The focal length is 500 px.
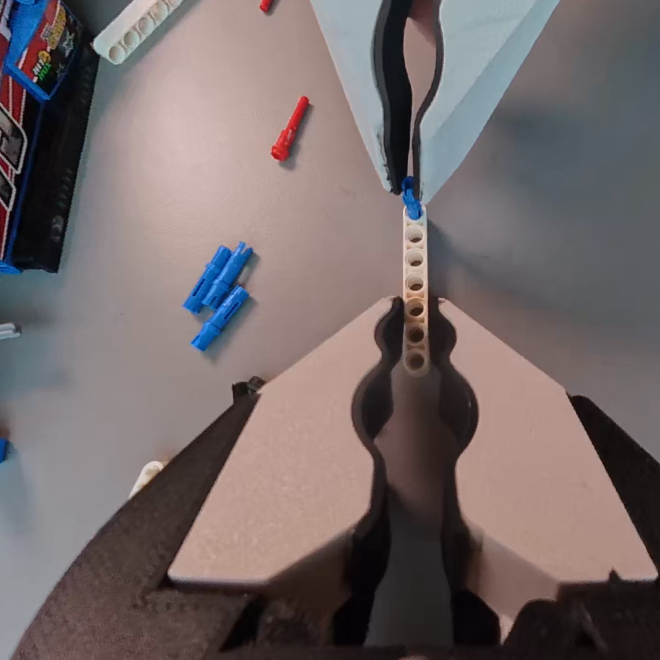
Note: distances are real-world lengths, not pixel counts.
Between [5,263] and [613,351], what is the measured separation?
19.9 centimetres

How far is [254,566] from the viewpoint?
0.219 ft

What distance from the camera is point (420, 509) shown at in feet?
0.453

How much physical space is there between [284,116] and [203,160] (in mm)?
33

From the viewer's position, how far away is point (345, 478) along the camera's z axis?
0.256 feet

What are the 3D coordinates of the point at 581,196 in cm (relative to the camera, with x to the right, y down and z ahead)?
(8.3, -4.3, 15.2)

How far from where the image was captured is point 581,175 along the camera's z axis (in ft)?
0.504

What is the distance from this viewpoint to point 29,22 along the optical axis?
19.5 centimetres

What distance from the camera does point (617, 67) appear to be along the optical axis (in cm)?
16.1

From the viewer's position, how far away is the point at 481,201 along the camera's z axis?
0.526 ft

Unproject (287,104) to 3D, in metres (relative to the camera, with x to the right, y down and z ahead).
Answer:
(-0.012, -0.082, 0.190)

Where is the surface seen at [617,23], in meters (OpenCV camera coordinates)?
(0.104, -0.109, 0.165)

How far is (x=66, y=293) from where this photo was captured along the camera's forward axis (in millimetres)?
189

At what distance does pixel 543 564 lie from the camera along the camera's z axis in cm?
6.0
